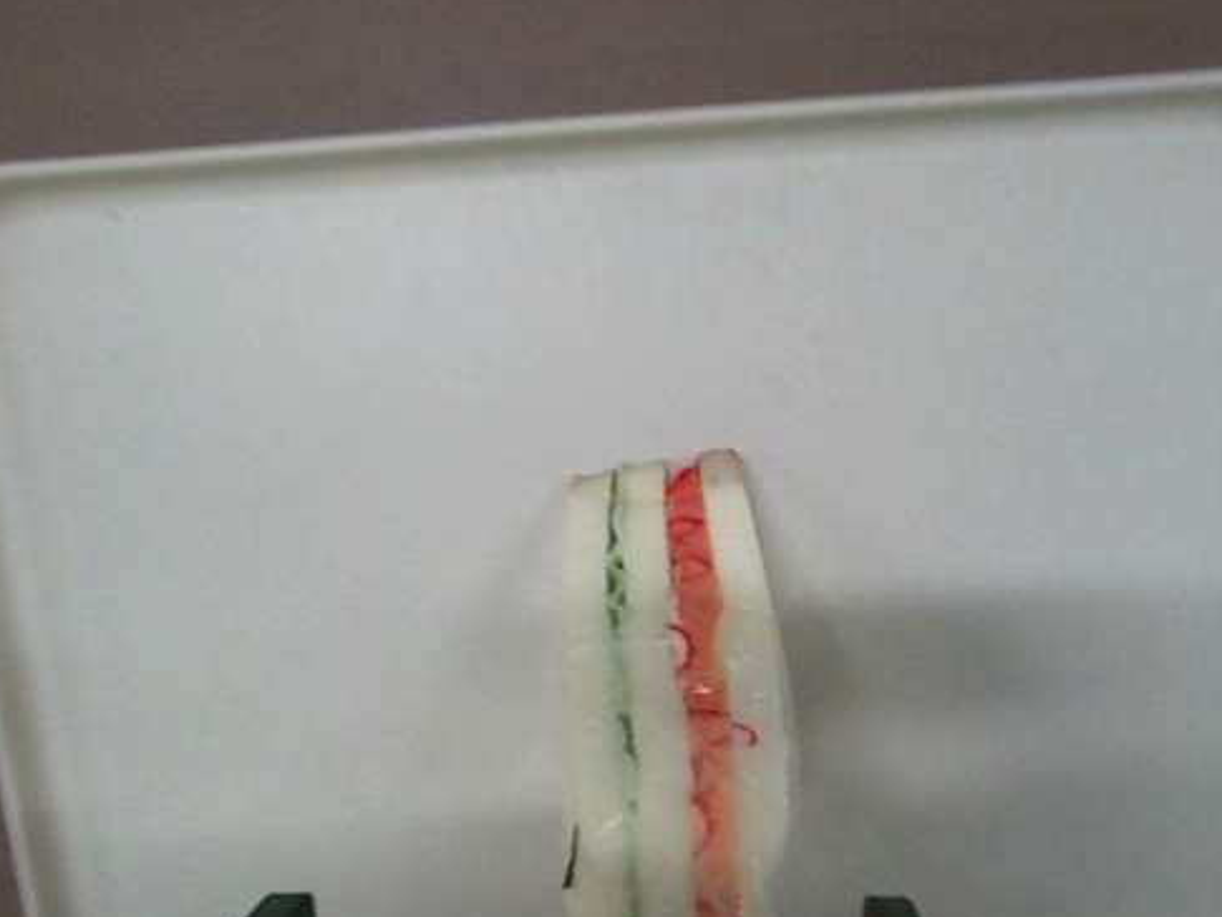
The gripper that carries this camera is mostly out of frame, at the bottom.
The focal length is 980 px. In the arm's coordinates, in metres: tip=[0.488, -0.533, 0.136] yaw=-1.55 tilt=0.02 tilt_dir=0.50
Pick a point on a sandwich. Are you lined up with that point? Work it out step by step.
Sandwich: pixel (673, 739)
Where the gripper would land: (612, 822)
Error right in the image ≈ 0.012 m
Error up in the image ≈ 0.017 m
Image right, in the arm's axes = (cos(yaw), sin(yaw)) = (cos(-1.55), sin(-1.55)) = (0.021, -1.000)
Image up, in the arm's axes = (-sin(yaw), cos(yaw)) = (1.000, 0.021)
Move = error right × image right + error up × image up = 0.012 × (0.021, -1.000) + 0.017 × (1.000, 0.021) = (0.017, -0.012) m
Target = tip + move = (0.488, -0.533) + (0.017, -0.012) = (0.505, -0.545) m
Length of the move = √(0.017² + (-0.012)²) = 0.021 m
Lined up (within 0.02 m)? 0.021 ≥ 0.02, so no
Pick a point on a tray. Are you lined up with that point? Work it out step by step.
Tray: pixel (238, 489)
Where the gripper would land: (612, 822)
Error right in the image ≈ -0.109 m
Error up in the image ≈ 0.068 m
Image right, in the arm's axes = (cos(yaw), sin(yaw)) = (cos(-1.55), sin(-1.55)) = (0.021, -1.000)
Image up, in the arm's axes = (-sin(yaw), cos(yaw)) = (1.000, 0.021)
Move = error right × image right + error up × image up = -0.109 × (0.021, -1.000) + 0.068 × (1.000, 0.021) = (0.066, 0.110) m
Target = tip + move = (0.488, -0.533) + (0.066, 0.110) = (0.554, -0.423) m
Length of the move = √(0.066² + 0.110²) = 0.128 m
Lined up (within 0.02 m)? 0.128 ≥ 0.02, so no
